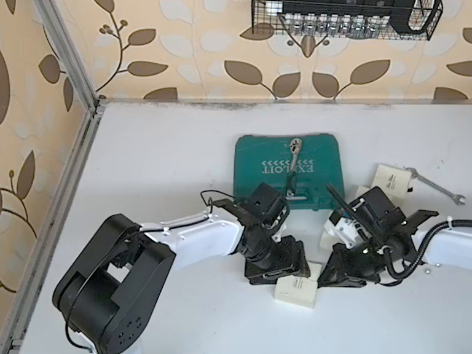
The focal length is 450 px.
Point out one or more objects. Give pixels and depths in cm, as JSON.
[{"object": "silver open-end wrench", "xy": [459, 198], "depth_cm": 103.2}, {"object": "silver wrench on case", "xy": [295, 145], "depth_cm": 104.8}]
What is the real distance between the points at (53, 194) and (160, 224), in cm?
67.6
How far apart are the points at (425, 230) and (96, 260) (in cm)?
44.2
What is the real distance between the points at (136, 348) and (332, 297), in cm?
40.2
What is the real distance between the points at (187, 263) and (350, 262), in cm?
33.4
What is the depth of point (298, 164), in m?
1.033
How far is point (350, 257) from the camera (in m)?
0.812
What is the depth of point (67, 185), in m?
1.119
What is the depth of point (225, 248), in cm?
64.7
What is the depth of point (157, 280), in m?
0.482
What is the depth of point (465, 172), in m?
1.082
